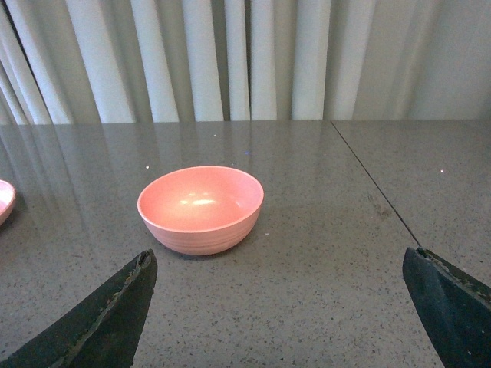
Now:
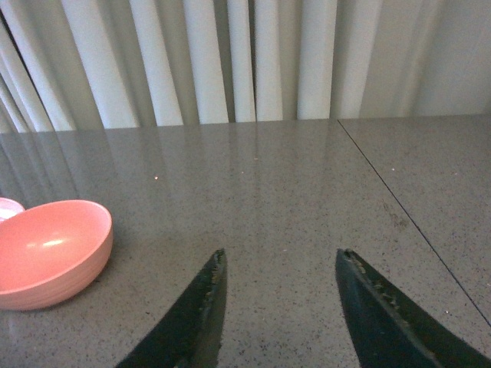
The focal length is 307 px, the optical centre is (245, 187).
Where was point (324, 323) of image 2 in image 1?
[298, 299]
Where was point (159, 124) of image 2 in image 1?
[155, 120]
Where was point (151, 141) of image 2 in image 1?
[146, 136]
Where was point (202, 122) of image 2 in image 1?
[197, 119]
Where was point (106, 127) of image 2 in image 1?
[103, 122]
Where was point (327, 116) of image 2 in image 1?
[320, 117]
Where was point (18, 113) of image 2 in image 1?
[18, 106]
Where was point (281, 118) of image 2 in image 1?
[275, 118]
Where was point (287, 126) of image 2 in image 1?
[280, 125]
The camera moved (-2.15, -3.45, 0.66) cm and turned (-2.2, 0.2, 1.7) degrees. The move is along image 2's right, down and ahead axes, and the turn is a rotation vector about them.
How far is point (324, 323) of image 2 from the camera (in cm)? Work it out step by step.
Match in image 1: (298, 299)
Lens distortion: small
Corrected for the turn = (298, 299) rotated by (2.2, -0.2, -1.7) degrees = (299, 284)
Disparity in y = 284 − 323 = -39 px
Pixels from centre = 284 − 187 = 97 px
Depth = (focal length × move down − pixels from centre × move ahead) / disparity = (307 × (-3.45) − 97 × 0.66) / (-39) = (-1059.15 − 64.02) / (-39) = -1123.17 / (-39) = 28.8 cm
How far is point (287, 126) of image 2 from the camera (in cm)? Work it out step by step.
Match in image 1: (280, 125)
Lens distortion: small
Corrected for the turn = (280, 125) rotated by (2.2, -0.2, -1.7) degrees = (277, 112)
Disparity in y = 112 − 126 = -14 px
Pixels from centre = 112 − 187 = -75 px
Depth = (focal length × move down − pixels from centre × move ahead) / disparity = (307 × (-3.45) − (-75) × 0.66) / (-14) = (-1059.15 − (-49.5)) / (-14) = -1009.65 / (-14) = 72.1 cm
